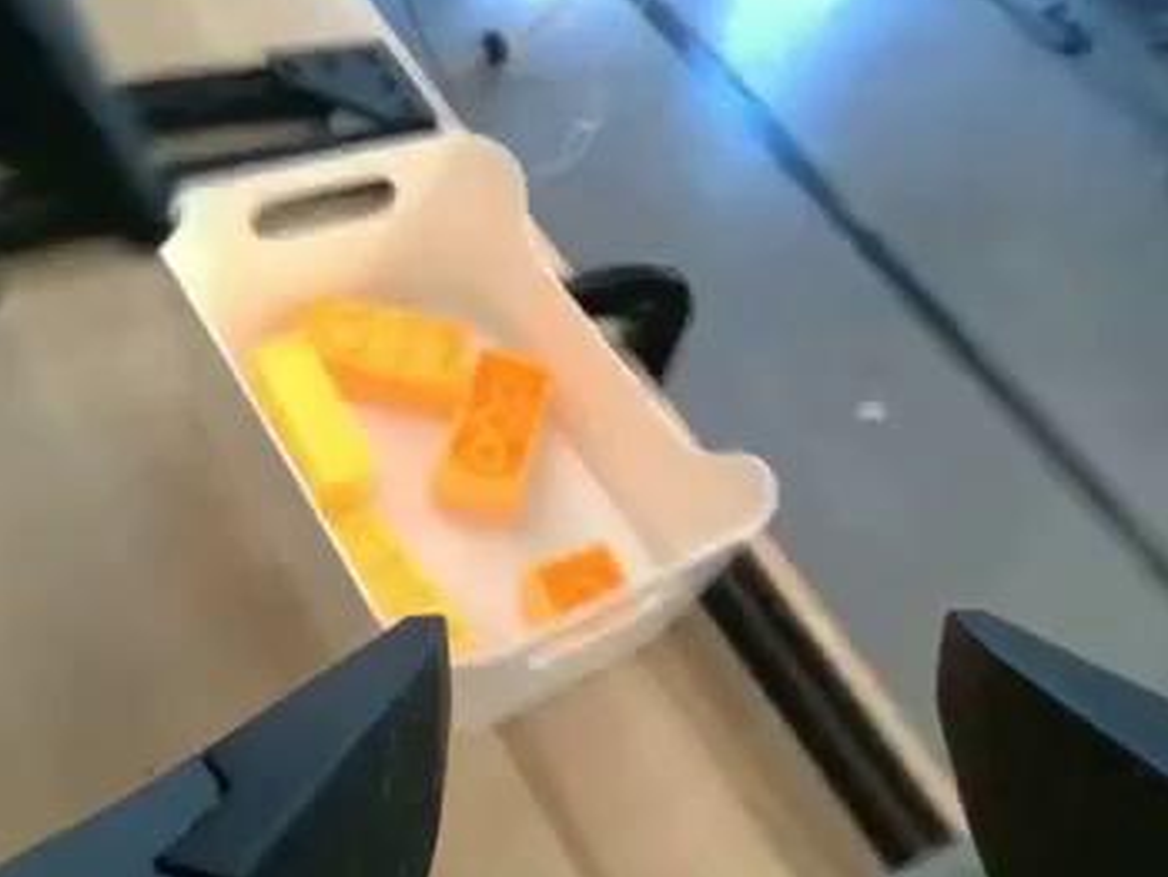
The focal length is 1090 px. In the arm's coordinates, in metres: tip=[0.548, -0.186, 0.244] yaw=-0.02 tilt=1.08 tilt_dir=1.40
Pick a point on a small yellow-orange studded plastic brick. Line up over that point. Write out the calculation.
Small yellow-orange studded plastic brick: pixel (393, 349)
Where the gripper would land: below the image
Offset right in the image ~ -0.037 m
Offset up in the image ~ 0.246 m
Image right, in the arm's axes = (cos(yaw), sin(yaw)) = (cos(-0.02), sin(-0.02)) = (1.000, -0.020)
Image up, in the arm's axes = (-sin(yaw), cos(yaw)) = (0.020, 1.000)
Move = offset right * image right + offset up * image up = -0.037 * (1.000, -0.020) + 0.246 * (0.020, 1.000) = (-0.032, 0.247) m
Goal = tip + move = (0.548, -0.186) + (-0.032, 0.247) = (0.516, 0.061) m
Length of the move = sqrt((-0.032)**2 + 0.247**2) = 0.249 m
Lined up before the move (within 0.02 m)? 0.249 >= 0.02, so no
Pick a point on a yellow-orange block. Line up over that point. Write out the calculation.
Yellow-orange block: pixel (483, 480)
Where the gripper would land: below the image
Offset right in the image ~ 0.003 m
Offset up in the image ~ 0.194 m
Image right, in the arm's axes = (cos(yaw), sin(yaw)) = (cos(-0.02), sin(-0.02)) = (1.000, -0.020)
Image up, in the arm's axes = (-sin(yaw), cos(yaw)) = (0.020, 1.000)
Move = offset right * image right + offset up * image up = 0.003 * (1.000, -0.020) + 0.194 * (0.020, 1.000) = (0.007, 0.194) m
Goal = tip + move = (0.548, -0.186) + (0.007, 0.194) = (0.555, 0.008) m
Length of the move = sqrt(0.007**2 + 0.194**2) = 0.194 m
Lined up before the move (within 0.02 m)? 0.194 >= 0.02, so no
